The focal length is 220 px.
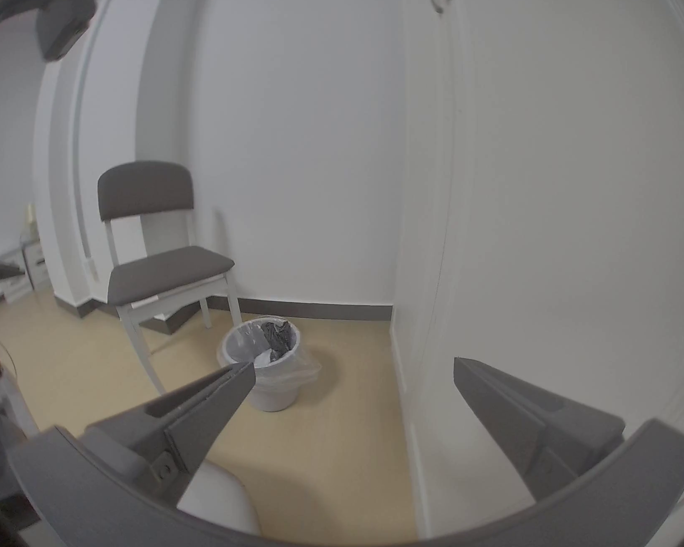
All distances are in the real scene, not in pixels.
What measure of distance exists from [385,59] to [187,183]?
97.5cm

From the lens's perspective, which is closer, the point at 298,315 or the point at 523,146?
the point at 523,146

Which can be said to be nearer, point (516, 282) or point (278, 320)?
point (516, 282)

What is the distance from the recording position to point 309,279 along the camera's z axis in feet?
3.459

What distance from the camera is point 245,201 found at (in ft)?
3.042

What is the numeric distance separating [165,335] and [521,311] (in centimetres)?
131.7

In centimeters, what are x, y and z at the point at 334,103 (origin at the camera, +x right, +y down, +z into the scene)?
(-3.6, -69.6, 73.7)

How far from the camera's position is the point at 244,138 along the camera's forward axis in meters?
0.813

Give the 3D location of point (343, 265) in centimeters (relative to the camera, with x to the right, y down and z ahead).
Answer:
(0.8, -3.6, 101.5)

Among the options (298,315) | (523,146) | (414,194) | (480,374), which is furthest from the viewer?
(298,315)

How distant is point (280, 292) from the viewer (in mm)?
1096

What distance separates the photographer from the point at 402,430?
57.4cm

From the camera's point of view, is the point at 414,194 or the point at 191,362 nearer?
the point at 414,194

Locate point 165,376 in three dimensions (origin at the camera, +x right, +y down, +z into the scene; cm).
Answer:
(-70.4, 42.1, 68.6)

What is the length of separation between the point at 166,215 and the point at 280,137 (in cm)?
65.4

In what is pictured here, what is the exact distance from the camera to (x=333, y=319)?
112.6 centimetres

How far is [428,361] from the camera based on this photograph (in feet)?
1.295

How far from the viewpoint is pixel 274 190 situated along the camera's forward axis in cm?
90.1

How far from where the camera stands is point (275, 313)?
1137 millimetres

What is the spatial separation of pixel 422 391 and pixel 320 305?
749 millimetres

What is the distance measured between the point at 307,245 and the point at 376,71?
821 millimetres

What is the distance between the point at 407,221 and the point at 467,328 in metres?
0.413

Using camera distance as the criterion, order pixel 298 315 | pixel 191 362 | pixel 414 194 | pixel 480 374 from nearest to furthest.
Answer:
1. pixel 480 374
2. pixel 414 194
3. pixel 191 362
4. pixel 298 315
